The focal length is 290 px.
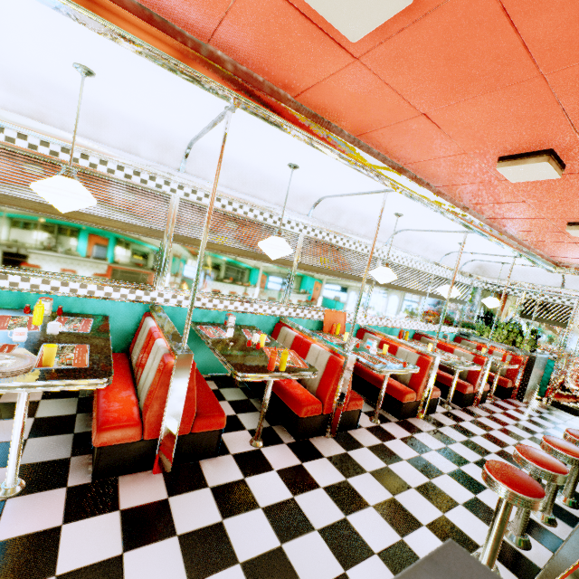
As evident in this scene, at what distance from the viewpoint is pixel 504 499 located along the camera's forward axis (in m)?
2.20

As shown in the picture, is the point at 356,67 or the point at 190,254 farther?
the point at 190,254

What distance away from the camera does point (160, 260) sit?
371 centimetres

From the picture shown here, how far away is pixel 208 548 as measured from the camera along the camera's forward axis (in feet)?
6.49

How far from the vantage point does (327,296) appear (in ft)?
17.7

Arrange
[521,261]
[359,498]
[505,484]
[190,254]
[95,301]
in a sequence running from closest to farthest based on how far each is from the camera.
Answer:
[505,484] < [359,498] < [95,301] < [190,254] < [521,261]

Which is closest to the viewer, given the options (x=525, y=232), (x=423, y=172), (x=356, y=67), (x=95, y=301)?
(x=356, y=67)

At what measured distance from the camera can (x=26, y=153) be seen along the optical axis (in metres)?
2.84

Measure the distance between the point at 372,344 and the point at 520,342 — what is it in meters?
5.20

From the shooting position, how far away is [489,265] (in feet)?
24.5

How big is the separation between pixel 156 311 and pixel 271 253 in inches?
61.5

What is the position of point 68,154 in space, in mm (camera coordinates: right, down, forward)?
(-2309, -1412, 3021)

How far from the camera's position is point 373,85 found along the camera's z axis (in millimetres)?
1830

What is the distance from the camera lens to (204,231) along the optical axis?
2.39 m

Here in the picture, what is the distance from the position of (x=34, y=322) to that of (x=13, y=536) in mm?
1687

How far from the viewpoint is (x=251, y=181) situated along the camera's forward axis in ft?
13.0

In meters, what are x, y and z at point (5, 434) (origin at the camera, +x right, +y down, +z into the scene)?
(-2.49, 1.28, 2.54)

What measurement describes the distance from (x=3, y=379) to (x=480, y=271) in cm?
917

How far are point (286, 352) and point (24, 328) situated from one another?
2257mm

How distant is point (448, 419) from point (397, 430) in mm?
1412

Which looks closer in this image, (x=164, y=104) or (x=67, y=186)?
(x=67, y=186)

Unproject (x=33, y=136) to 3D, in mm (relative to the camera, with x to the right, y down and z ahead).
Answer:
(-2519, -1506, 2844)

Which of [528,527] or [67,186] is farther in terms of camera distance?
[528,527]
